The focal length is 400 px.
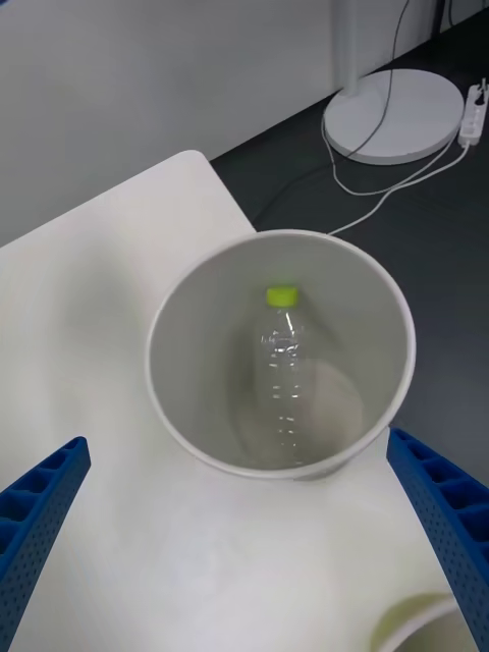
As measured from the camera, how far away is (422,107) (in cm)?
169.3

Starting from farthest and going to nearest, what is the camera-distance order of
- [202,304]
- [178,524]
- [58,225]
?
1. [58,225]
2. [178,524]
3. [202,304]

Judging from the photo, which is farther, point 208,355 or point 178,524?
point 178,524

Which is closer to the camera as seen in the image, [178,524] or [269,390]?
[269,390]

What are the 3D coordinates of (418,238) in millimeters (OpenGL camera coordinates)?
(646, 329, -1448)

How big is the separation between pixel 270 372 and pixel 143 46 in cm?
143.9

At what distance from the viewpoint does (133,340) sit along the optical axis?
24.40 inches

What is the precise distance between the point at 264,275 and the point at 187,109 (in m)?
1.506

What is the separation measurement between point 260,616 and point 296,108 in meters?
2.012

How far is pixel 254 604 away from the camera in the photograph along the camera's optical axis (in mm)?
424

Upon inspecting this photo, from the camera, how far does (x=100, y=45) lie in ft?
4.244

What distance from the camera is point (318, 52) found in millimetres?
1700

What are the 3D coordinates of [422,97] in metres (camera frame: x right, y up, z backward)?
(0.793, 1.012, -1.723)

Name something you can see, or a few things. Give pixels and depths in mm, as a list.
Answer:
- plastic bottle (281,376): 398 mm

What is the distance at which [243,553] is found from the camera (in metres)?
0.449

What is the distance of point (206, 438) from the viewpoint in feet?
1.170

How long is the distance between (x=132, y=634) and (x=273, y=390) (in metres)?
0.316

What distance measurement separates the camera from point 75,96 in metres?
1.379
